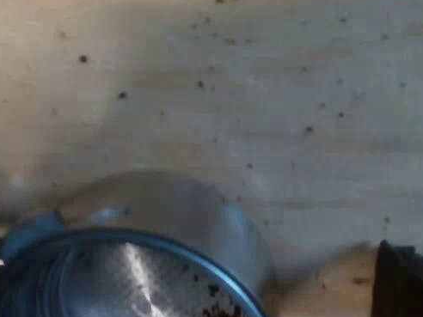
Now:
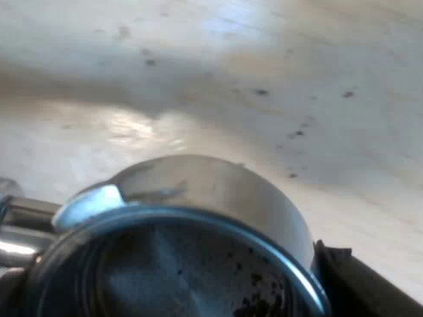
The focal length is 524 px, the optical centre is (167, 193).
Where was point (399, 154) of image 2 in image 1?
out of view
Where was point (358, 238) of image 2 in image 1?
out of view
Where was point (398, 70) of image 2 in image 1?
out of view
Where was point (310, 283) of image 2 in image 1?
moved
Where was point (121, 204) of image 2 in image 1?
moved
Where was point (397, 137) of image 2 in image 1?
out of view
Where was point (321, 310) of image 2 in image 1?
on the gripper
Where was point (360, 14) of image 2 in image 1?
out of view
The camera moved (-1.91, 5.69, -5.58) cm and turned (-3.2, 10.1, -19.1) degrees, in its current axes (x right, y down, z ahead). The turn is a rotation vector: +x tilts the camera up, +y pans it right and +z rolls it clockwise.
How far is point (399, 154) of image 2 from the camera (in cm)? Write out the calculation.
In image 1: out of view, so can't triangulate
Depth ≈ 18.0 cm
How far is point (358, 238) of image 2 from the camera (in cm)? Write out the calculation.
In image 1: out of view, so can't triangulate
Depth ≈ 19.5 cm
